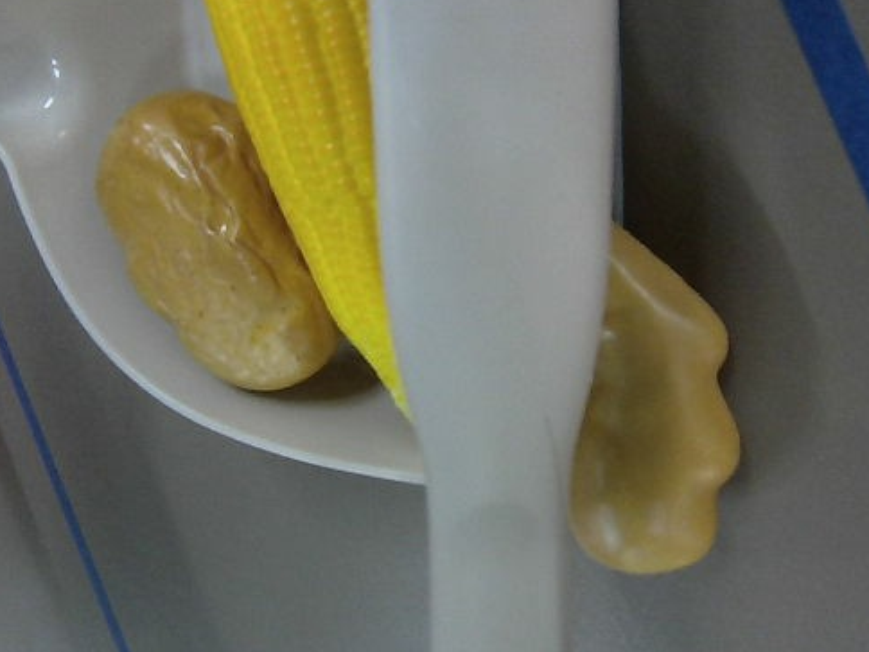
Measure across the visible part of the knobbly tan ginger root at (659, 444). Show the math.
True span ≈ 6.8 cm
Opposite edges: (637, 573), (687, 284)
Span in pixels = √((687 − 637)² + (573 − 284)²) = 293 px
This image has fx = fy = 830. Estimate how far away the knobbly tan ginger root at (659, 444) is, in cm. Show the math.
Distance from the camera = focal length × true span ÷ span in pixels = 830 × 6.8 ÷ 293 = 19.3 cm
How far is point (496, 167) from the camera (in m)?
0.112
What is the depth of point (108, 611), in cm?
41.5
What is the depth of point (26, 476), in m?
0.438
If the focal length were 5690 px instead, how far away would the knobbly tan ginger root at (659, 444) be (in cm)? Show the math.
Distance from the camera = focal length × true span ÷ span in pixels = 5690 × 6.8 ÷ 293 = 132.1 cm
